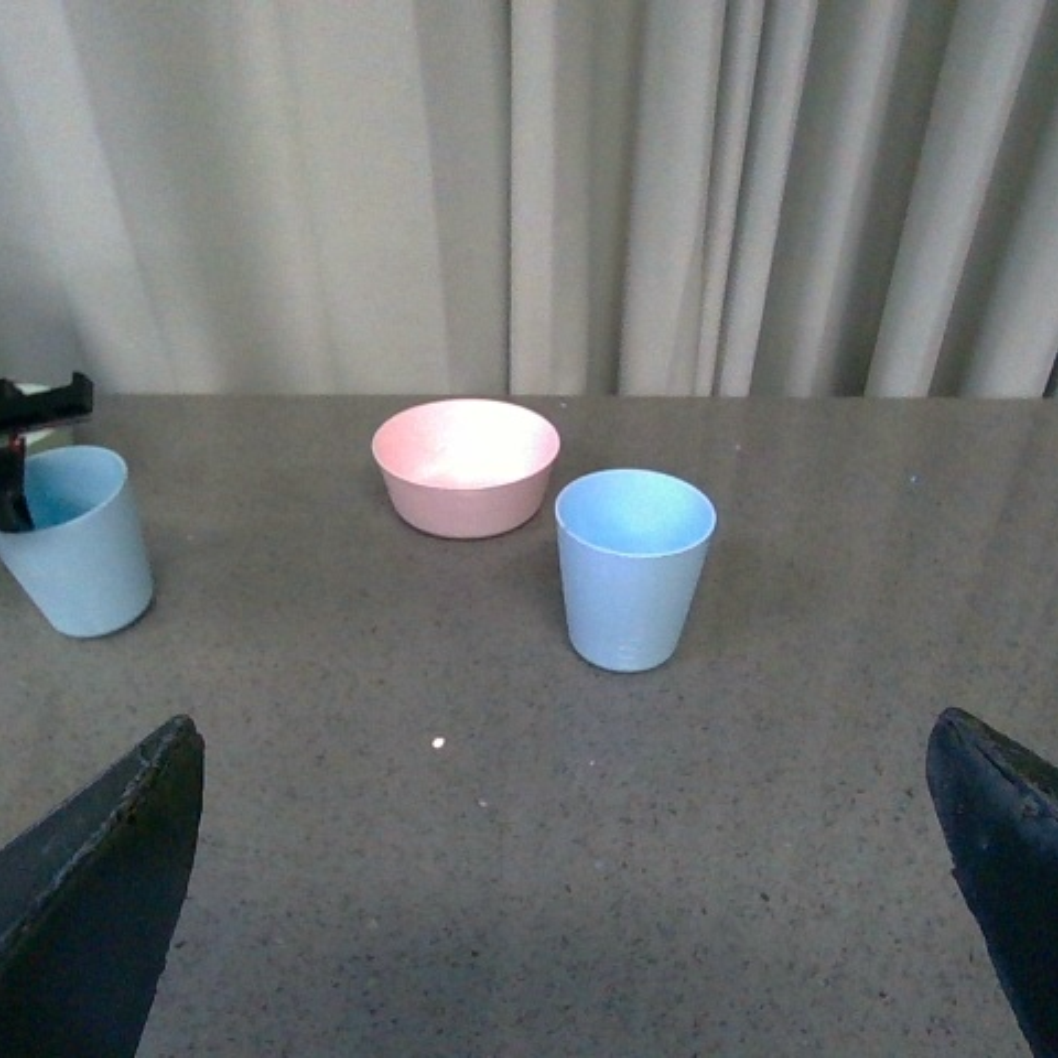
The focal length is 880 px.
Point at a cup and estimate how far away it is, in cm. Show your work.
Location: (633, 527)
Endpoints: (635, 470), (635, 671)
Apparent size = 671 - 470 = 201 px
Actual size ~ 10.3 cm
Depth = focal length * actual size / apparent size = 880 * 10.3 / 201 = 45.1 cm
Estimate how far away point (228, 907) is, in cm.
33.6
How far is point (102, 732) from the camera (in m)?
0.413
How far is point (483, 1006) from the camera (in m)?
0.304
